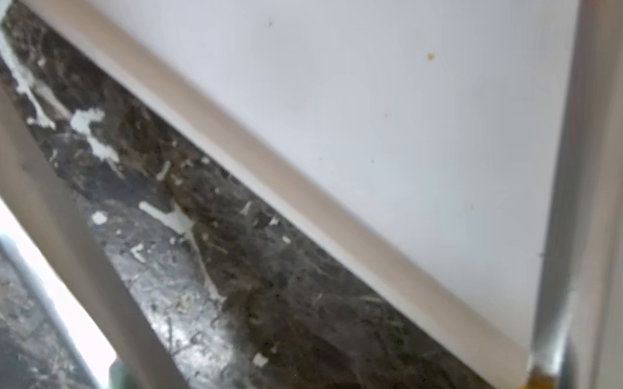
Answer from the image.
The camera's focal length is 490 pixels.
Prompt: If I'm looking through this camera, how far away is pixel (25, 342)?
1) 79 mm
2) 134 mm
3) 47 mm
Response: 2

Prompt: How long would a straight line from pixel (38, 319) to pixel (25, 342) be? Report lengths in mm.
Response: 7 mm.

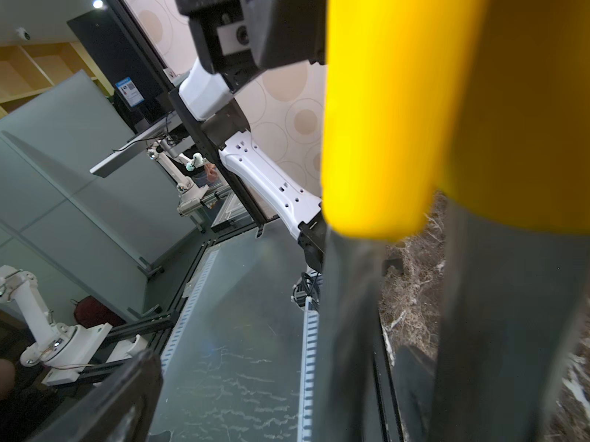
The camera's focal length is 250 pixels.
Prompt: If I'm looking through this camera, how far away is pixel (85, 19)?
1) 2451 mm
2) 589 mm
3) 1201 mm
Response: 2

Prompt: How long would a straight line from pixel (222, 125) to pixel (379, 362) be?
1) 412 mm
2) 270 mm
3) 630 mm
4) 963 mm
Response: 1

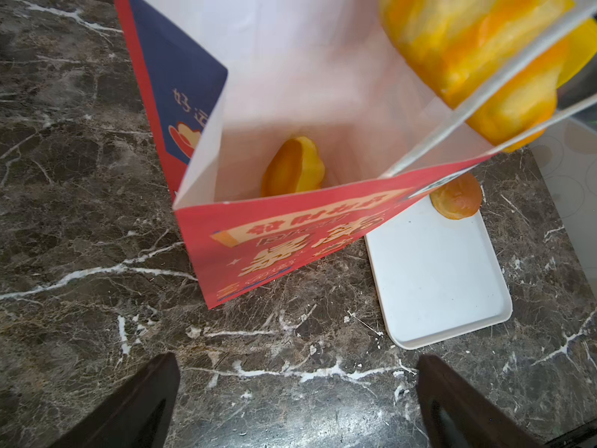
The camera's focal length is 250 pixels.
Prompt: If I'm looking through this camera, how far away is pixel (357, 373)?
1) 339 mm
2) 76 mm
3) 161 mm
Response: 1

Prompt: How long would a straight line from pixel (44, 71) to pixel (62, 342) be?
1) 325 mm
2) 672 mm
Response: 1

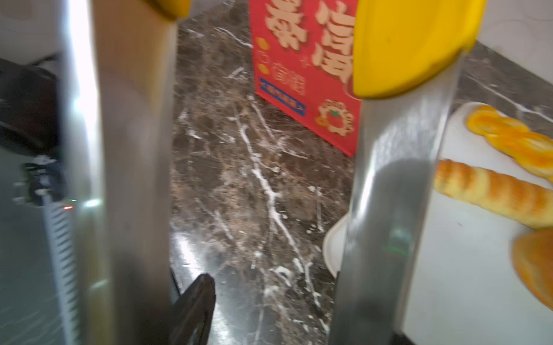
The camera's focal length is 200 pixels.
Prompt: If I'm looking through this camera, how far away is pixel (174, 308)?
1) 49 mm
2) 72 mm
Response: 2

Prompt: How long would a straight line from pixel (261, 265) to pixel (174, 308) be?
1) 768 mm
2) 202 mm
3) 394 mm
Response: 2

